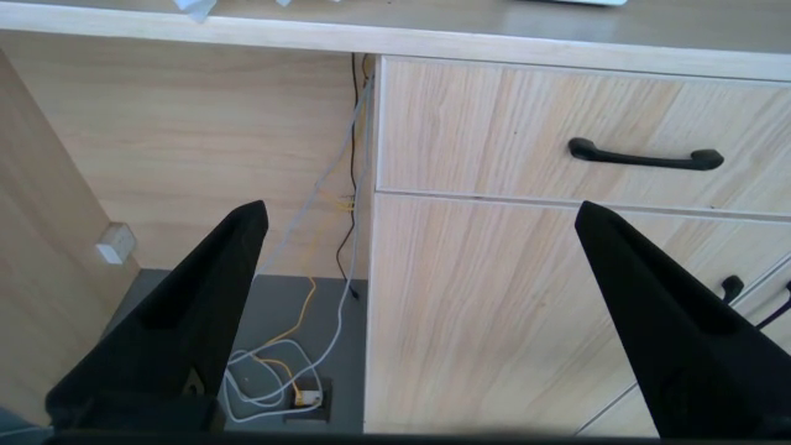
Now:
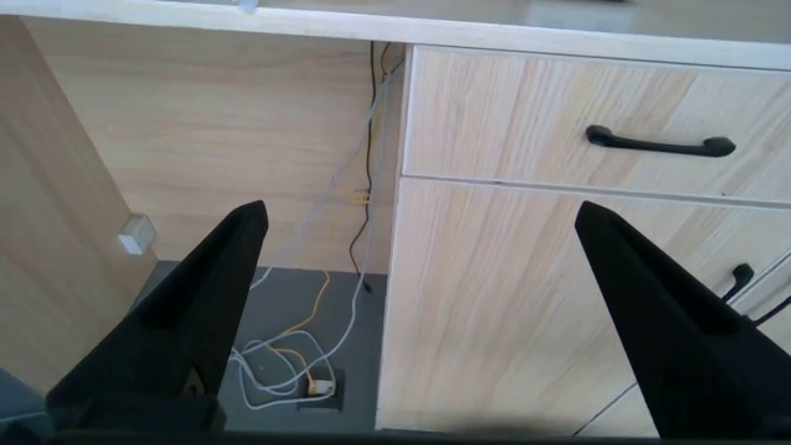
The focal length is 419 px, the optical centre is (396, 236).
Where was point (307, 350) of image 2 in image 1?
[293, 360]
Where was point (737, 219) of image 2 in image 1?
[726, 231]
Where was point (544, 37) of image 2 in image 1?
[521, 47]
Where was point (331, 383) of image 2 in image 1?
[318, 394]
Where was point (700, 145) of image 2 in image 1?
[687, 158]
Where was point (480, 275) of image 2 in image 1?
[463, 289]
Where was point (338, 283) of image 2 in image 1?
[324, 290]
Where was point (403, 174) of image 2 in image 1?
[377, 190]
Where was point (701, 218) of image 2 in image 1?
[689, 230]
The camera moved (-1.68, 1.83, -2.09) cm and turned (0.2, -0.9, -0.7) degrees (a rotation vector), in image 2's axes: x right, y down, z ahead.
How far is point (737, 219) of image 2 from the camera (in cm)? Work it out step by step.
In image 1: (726, 231)
Lens distortion: small
Without the rotation = (726, 231) rotated by (-0.2, 0.9, 0.7) degrees = (737, 237)
Parallax in y = 237 - 219 = 18 px
Pixels from centre = 237 - 236 = 1 px
Depth = (focal length * move down - pixels from centre * move ahead) / parallax = (419 * 1.83 - 1 * (-2.09)) / 18 = (766.77 - (-2.09)) / 18 = 768.86 / 18 = 42.7 cm
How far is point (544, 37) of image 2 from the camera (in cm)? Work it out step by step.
In image 1: (521, 47)
Lens distortion: small
Without the rotation = (521, 47) rotated by (-0.2, 0.9, 0.7) degrees = (530, 49)
Parallax in x = 530 - 544 = -14 px
Pixels from centre = 530 - 396 = 134 px
Depth = (focal length * move right - pixels from centre * move ahead) / parallax = (419 * (-1.68) - 134 * (-2.09)) / (-14) = (-703.92 - (-280.06)) / (-14) = -423.86 / (-14) = 30.3 cm
